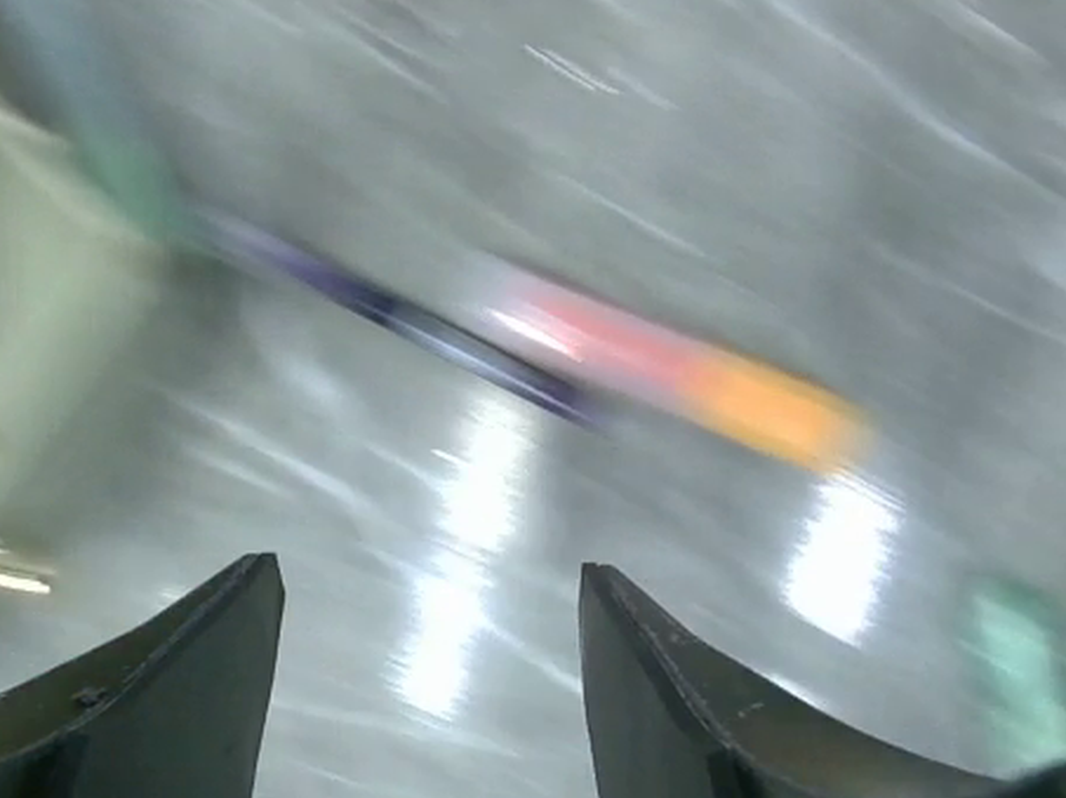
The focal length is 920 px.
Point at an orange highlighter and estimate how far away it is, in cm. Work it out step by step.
Pixel: (747, 401)
Edge pixels: (490, 298), (860, 445)
Size in pixels = √((860 - 490)² + (445 - 298)²) = 398 px
Physical size ≈ 12.0 cm
Distance = focal length × physical size / size in pixels = 920 × 12.0 / 398 = 27.7 cm
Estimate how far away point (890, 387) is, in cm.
27.0
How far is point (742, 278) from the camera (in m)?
0.275
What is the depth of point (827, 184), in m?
0.267
